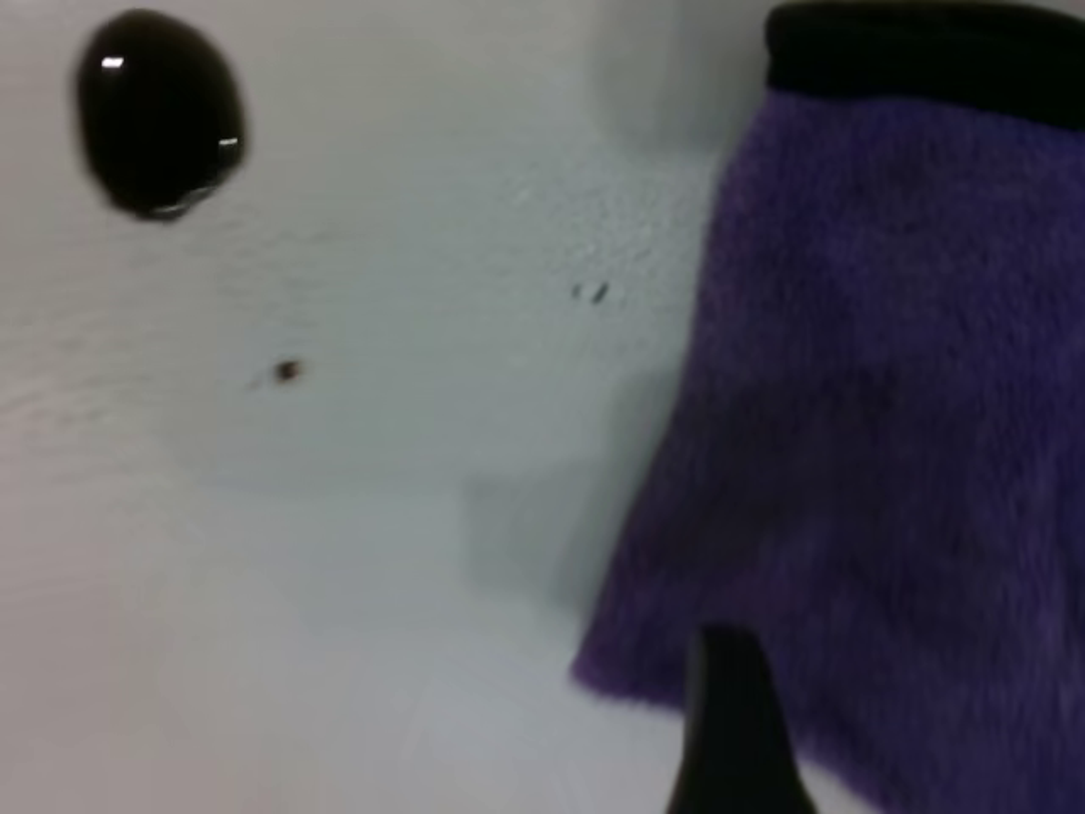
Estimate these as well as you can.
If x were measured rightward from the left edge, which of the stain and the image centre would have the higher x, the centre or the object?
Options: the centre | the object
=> the centre
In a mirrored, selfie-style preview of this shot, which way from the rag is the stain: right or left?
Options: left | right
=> right
